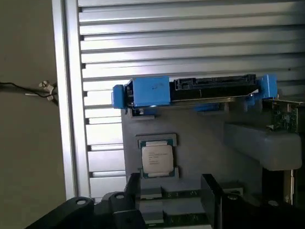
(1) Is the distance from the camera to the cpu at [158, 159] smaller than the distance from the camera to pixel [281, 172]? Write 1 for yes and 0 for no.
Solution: 0
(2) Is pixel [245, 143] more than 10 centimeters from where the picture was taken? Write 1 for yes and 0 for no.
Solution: 1
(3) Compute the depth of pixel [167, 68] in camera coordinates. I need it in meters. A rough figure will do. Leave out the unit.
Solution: 0.31
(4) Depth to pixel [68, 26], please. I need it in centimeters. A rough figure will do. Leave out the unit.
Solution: 31
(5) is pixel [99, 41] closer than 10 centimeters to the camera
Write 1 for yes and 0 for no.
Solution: 0
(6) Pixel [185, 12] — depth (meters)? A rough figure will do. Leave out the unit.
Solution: 0.31
